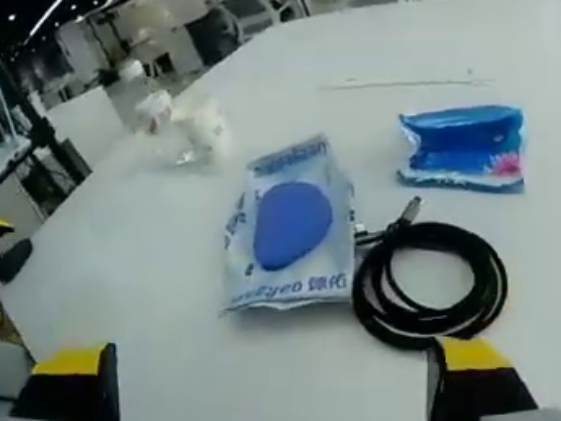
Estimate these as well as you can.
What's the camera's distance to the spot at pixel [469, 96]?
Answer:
38.4 cm
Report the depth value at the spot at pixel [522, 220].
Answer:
23.2 cm
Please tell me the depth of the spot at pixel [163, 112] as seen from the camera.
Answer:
46.5 cm
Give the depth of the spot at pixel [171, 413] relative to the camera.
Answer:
22.4 cm
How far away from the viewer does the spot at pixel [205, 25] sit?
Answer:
318.7 cm
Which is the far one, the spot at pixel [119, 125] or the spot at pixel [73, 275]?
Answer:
The spot at pixel [119, 125]
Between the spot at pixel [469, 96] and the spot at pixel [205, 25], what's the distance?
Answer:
348.9 cm
